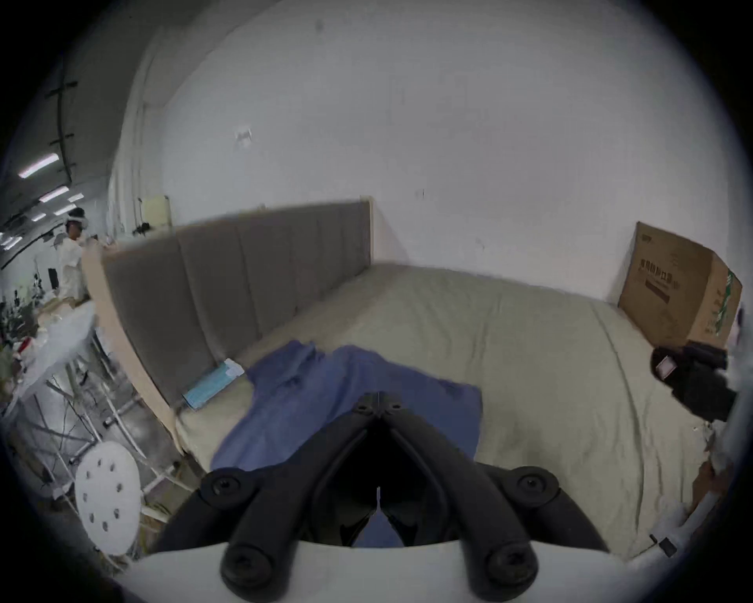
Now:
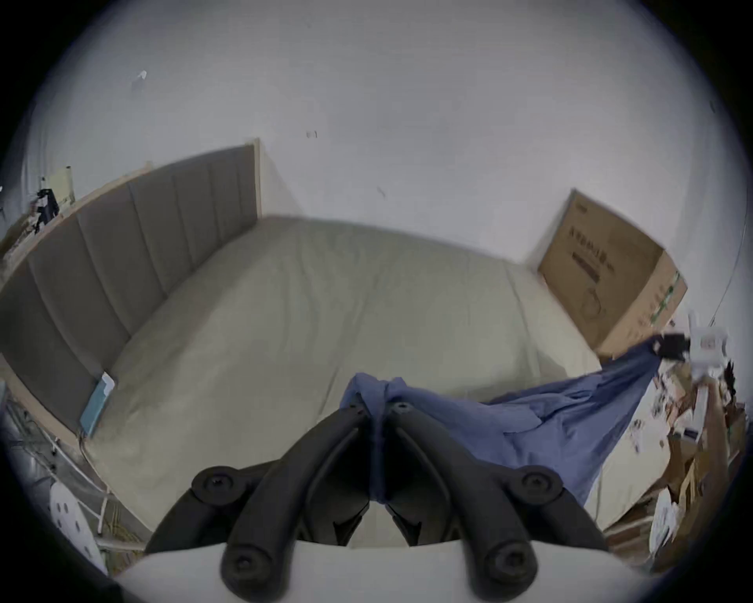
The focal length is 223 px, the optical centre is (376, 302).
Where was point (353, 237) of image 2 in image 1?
[460, 281]
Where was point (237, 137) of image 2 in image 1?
[350, 191]
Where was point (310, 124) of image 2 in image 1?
[416, 182]
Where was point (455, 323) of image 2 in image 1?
[557, 346]
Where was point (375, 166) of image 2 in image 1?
[474, 219]
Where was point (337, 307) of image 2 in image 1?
[462, 331]
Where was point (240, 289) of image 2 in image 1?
[374, 314]
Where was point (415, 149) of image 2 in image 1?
[506, 202]
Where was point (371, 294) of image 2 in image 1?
[487, 323]
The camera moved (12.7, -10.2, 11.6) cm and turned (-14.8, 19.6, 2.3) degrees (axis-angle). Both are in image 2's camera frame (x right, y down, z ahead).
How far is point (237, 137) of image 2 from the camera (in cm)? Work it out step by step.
In image 1: (350, 191)
Lens distortion: too large to triangulate
Depth by eye ≈ 72.2 cm
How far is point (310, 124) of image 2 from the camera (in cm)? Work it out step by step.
In image 1: (416, 182)
Lens distortion: too large to triangulate
Depth by eye ≈ 71.1 cm
